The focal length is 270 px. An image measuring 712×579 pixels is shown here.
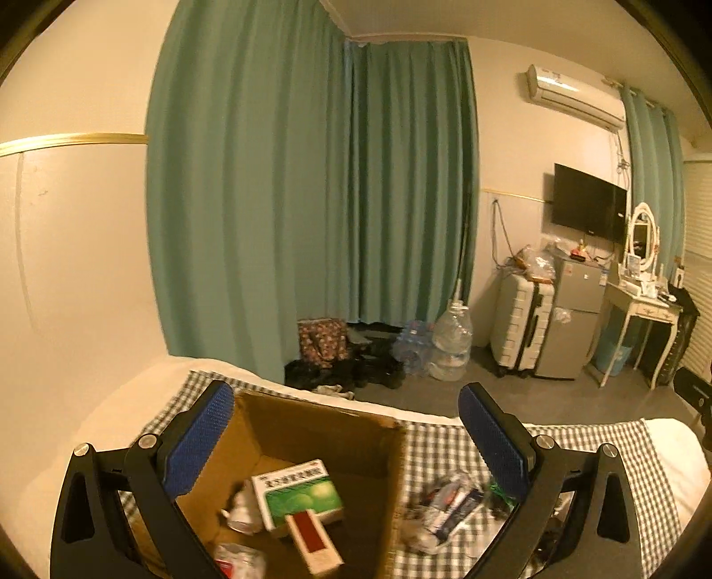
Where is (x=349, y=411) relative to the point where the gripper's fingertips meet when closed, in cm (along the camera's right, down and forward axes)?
(0.6, 8.5, 16.7)

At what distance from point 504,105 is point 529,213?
2.699 feet

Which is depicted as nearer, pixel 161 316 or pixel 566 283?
pixel 161 316

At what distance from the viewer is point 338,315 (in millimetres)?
2067

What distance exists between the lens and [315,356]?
1596 millimetres

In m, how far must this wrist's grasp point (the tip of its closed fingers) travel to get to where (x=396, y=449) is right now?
0.194

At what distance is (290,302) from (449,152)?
1498 millimetres

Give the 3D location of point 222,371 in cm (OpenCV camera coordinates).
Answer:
(-27.5, 14.4, 56.5)

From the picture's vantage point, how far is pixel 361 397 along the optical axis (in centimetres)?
139.0

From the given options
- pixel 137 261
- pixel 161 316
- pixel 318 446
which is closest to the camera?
pixel 318 446

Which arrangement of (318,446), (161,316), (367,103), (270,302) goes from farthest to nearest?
(367,103), (270,302), (161,316), (318,446)

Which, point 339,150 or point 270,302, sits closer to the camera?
point 270,302

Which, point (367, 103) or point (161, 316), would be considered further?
point (367, 103)

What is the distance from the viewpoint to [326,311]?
189.8cm

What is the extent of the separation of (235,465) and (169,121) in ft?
2.801

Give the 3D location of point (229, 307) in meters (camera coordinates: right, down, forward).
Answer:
(-0.404, 0.003, 0.904)

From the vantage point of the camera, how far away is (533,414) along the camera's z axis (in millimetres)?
1187

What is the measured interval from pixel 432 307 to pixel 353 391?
93.8 centimetres

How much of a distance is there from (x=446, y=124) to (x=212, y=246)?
1.771 meters

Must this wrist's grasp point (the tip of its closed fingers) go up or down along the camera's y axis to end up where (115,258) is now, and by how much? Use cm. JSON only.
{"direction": "up", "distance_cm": 13.8}

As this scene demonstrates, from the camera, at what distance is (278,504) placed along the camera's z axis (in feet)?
0.801

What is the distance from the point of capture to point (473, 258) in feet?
5.748

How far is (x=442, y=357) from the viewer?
4.914 feet

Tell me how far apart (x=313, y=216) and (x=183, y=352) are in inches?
39.85

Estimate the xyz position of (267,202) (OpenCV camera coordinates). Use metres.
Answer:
(-0.299, -0.405, 0.983)

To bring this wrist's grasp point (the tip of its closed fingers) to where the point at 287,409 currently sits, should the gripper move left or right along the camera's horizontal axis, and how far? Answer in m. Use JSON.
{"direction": "left", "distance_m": 0.071}

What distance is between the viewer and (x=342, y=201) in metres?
1.817
